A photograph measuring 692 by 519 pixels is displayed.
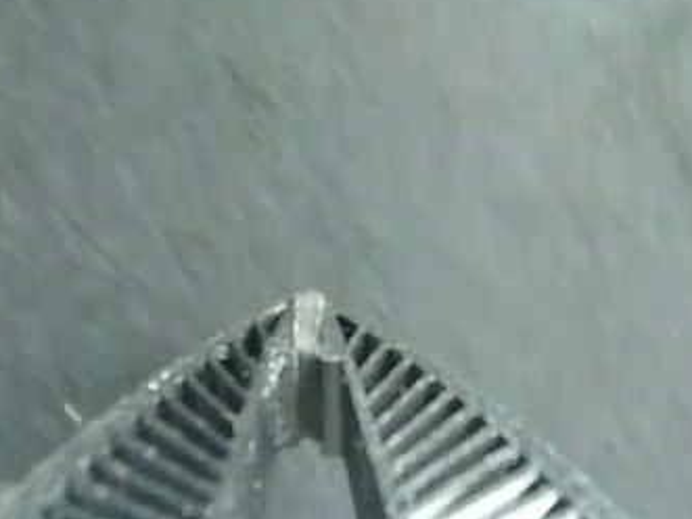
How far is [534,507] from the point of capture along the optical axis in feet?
0.296

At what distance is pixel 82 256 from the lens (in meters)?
0.135

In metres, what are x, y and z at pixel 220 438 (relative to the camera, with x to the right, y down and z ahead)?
(-0.013, 0.018, 0.101)

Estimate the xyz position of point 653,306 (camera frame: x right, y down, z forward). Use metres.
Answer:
(0.048, 0.007, 0.146)

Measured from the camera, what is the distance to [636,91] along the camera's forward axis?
0.489 ft

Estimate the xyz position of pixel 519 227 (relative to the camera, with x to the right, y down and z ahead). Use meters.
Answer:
(0.027, -0.005, 0.144)

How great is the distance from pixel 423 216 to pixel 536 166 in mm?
20

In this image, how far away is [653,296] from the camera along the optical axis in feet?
0.479

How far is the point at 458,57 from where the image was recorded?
0.477 ft

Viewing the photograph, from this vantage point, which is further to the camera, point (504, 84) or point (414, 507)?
point (504, 84)

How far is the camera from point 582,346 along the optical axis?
0.144 meters

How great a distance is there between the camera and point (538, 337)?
14.3cm

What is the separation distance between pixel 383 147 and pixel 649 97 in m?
0.045

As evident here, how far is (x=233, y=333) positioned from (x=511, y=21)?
0.069 metres

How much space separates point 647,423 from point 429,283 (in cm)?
3.9

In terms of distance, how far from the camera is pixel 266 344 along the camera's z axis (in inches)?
4.64

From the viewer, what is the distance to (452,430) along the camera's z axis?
0.100 m

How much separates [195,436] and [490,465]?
0.030 metres

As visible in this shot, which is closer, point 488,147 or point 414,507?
point 414,507

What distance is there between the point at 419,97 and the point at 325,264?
1.17 inches

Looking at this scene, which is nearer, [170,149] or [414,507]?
[414,507]
